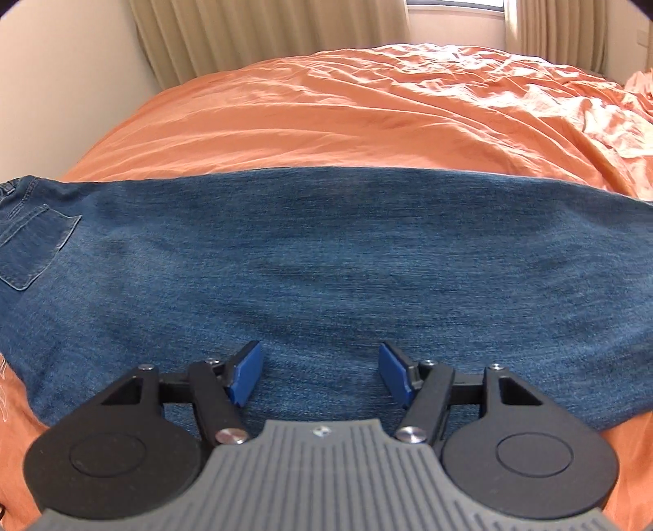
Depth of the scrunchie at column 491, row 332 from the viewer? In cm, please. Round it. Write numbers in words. Not in view
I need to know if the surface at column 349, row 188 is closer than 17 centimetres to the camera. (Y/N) N
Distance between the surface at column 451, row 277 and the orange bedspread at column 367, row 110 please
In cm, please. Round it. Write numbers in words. Twenty-five centimetres
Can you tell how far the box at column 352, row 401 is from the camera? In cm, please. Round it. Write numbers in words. Not in view
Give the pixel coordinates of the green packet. Not in this picture
